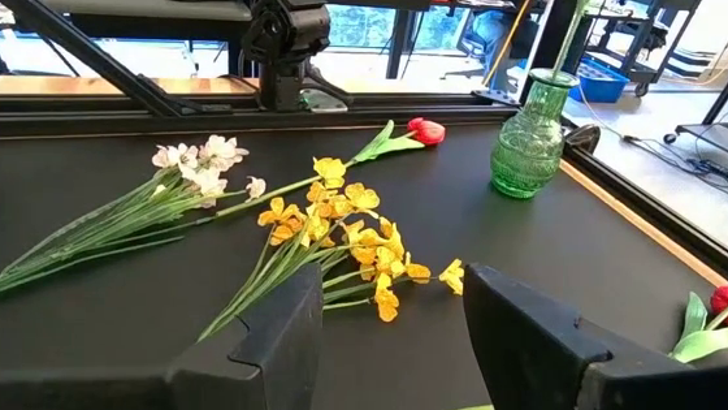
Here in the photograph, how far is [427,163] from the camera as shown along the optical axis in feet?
1.706

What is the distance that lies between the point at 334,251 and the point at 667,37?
14.290 ft

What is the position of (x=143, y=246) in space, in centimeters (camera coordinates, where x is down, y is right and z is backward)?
(3.3, -17.6, -33.6)

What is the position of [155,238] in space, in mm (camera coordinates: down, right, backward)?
(28, -172, -347)

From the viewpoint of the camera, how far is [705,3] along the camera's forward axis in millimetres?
3444

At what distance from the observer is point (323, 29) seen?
494 millimetres

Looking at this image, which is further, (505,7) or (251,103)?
(505,7)

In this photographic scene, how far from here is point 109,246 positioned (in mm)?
332

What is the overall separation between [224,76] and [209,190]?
327mm

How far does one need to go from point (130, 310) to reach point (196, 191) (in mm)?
127

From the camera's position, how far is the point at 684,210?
231.2 centimetres

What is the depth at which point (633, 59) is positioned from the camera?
3.482 metres

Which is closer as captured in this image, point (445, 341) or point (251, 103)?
point (445, 341)

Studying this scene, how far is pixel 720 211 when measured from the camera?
92.58 inches

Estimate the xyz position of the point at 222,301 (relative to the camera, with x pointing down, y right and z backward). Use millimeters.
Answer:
(70, -102, -306)

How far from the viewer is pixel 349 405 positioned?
254mm

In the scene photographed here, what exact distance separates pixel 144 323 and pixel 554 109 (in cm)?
41.8

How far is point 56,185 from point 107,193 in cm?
4.7

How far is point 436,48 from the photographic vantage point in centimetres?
329.1

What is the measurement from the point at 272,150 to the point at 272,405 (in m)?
0.452

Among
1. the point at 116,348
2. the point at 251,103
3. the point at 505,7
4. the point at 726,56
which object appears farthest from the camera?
the point at 726,56

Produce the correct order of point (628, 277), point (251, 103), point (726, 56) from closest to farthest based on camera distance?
1. point (628, 277)
2. point (251, 103)
3. point (726, 56)

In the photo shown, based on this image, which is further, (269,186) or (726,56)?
(726,56)
